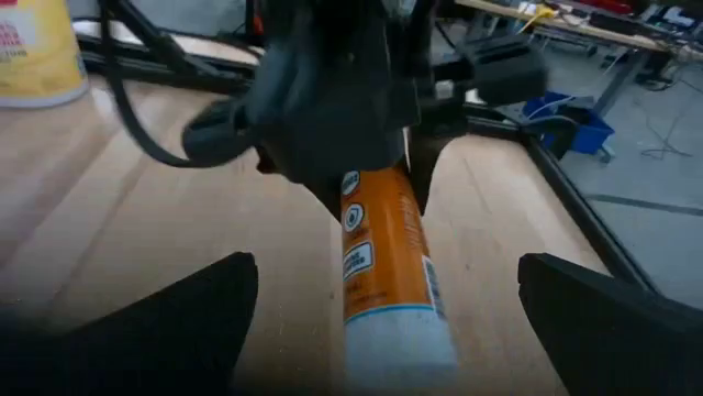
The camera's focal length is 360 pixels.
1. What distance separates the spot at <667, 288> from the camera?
1.58 metres
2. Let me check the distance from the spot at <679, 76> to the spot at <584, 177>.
3.53 metres
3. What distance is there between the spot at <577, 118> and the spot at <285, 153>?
2.81 metres
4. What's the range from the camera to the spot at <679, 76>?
4.25 metres
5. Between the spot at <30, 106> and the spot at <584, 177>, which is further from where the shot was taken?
The spot at <584, 177>
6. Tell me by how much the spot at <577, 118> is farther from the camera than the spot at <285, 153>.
2.28 metres
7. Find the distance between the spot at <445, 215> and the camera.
0.39 metres
